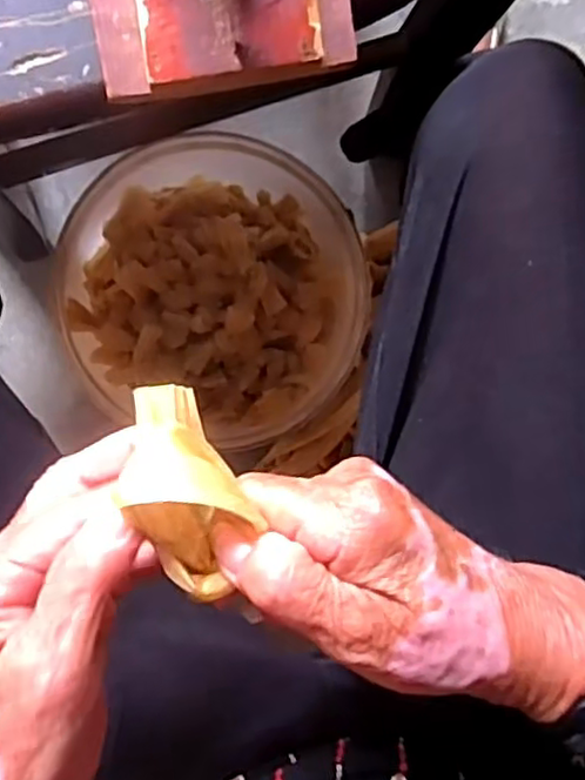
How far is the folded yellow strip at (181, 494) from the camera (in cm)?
24.1
